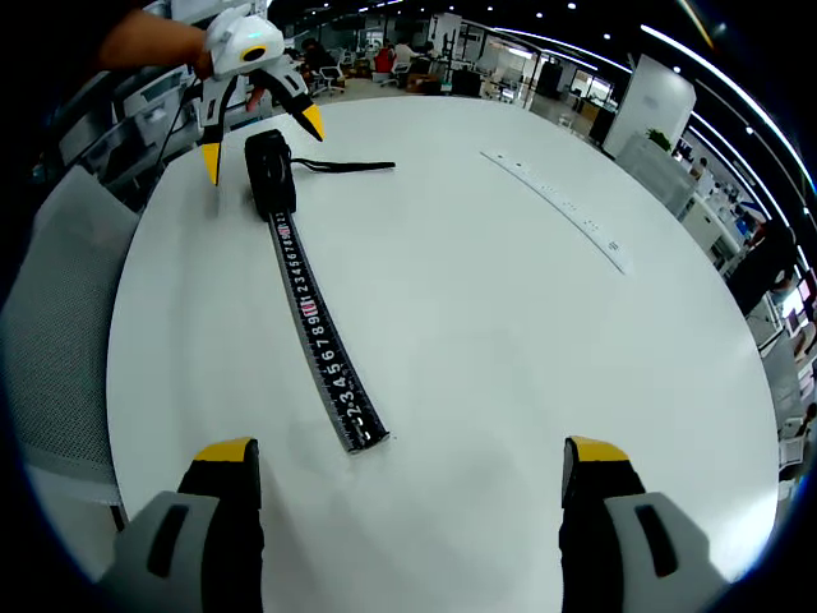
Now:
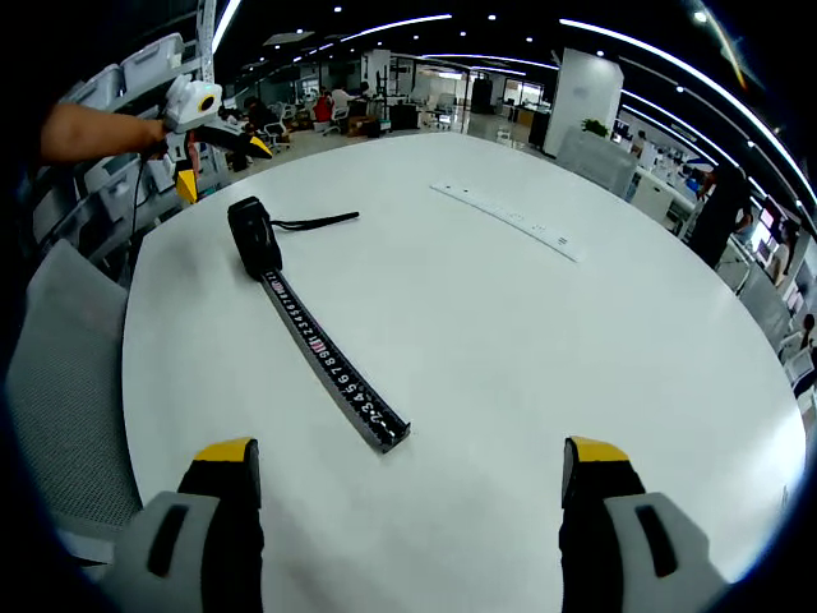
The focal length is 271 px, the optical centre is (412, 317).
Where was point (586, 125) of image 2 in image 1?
[651, 135]
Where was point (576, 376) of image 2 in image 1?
[595, 408]
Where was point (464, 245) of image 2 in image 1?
[505, 223]
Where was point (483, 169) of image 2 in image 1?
[540, 148]
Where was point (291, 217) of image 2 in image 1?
[321, 158]
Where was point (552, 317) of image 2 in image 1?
[586, 331]
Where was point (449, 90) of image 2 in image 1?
[517, 66]
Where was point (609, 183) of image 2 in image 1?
[664, 198]
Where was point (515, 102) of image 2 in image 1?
[581, 94]
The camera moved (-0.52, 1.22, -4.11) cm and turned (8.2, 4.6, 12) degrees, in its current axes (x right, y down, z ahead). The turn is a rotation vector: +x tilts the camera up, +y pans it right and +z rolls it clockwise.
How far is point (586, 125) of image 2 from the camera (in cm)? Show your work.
Same point in image 1: (651, 135)
Lens distortion: too large to triangulate
Depth by eye ≈ 216.5 cm
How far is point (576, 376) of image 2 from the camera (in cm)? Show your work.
Same point in image 1: (595, 408)
Lens distortion: too large to triangulate
Depth by eye ≈ 21.3 cm
